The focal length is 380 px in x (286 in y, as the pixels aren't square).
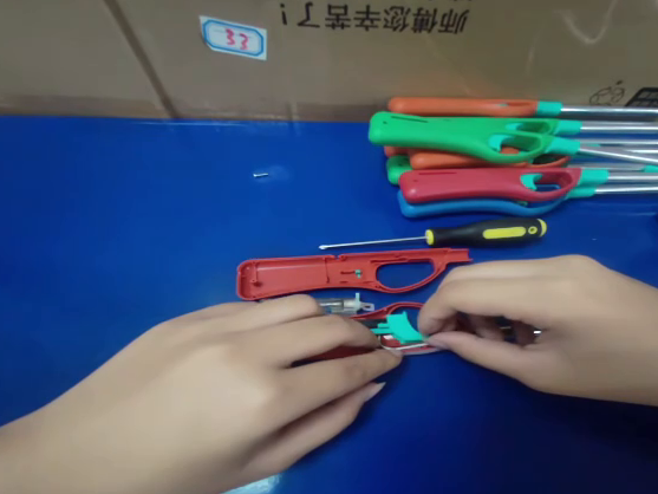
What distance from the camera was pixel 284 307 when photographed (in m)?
0.163

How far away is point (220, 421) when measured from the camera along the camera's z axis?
11.8cm

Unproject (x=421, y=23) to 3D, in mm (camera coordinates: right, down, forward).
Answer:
(67, -206, 290)

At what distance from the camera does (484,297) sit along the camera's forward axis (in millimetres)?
149

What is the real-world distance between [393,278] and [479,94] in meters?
0.239

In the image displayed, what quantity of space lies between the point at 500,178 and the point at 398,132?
8.3 centimetres

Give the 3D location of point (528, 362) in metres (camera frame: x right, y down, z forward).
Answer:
(0.088, 0.067, 0.152)

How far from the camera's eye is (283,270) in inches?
9.76

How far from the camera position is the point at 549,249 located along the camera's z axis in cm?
26.3

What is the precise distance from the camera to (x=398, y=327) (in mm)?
209

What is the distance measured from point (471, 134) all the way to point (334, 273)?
0.543 feet

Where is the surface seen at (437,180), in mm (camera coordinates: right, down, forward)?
(76, -60, 264)

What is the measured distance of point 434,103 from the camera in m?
0.323

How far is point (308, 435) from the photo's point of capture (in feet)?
0.491

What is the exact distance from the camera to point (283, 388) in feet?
0.412
